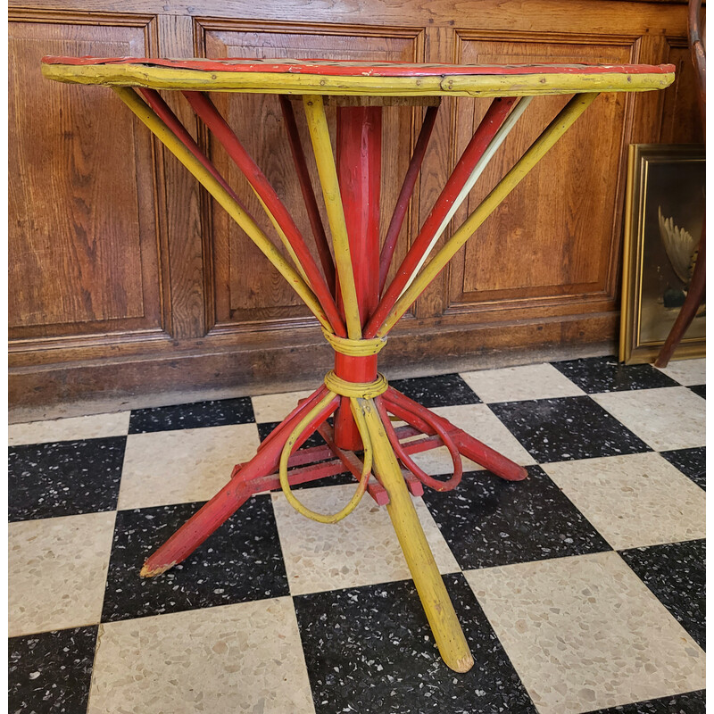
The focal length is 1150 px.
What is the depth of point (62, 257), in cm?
171.0
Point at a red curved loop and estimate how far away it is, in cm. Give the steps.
Pixel: (406, 456)
Edges: (379, 396), (456, 485)
Span in the image = √((456 − 379)² + (485 − 396)²) = 118 px
Physical span ≈ 14.7 cm
Distance = focal length × physical span / span in the image = 1150 × 14.7 / 118 = 143.3 cm
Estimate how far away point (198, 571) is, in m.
1.374
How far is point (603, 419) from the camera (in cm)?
177.9
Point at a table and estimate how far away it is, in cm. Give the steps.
Pixel: (354, 262)
Edges: (350, 62), (452, 668)
Span in the image = √((452 − 350)² + (668 − 62)²) = 615 px
Physical span ≈ 69.9 cm
Distance = focal length × physical span / span in the image = 1150 × 69.9 / 615 = 130.7 cm
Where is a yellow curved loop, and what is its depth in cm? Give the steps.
Pixel: (364, 466)
Edges: (315, 519), (336, 393)
Span in the image = √((336 − 315)² + (519 − 393)²) = 128 px
Physical span ≈ 15.2 cm
Distance = focal length × physical span / span in the image = 1150 × 15.2 / 128 = 136.6 cm
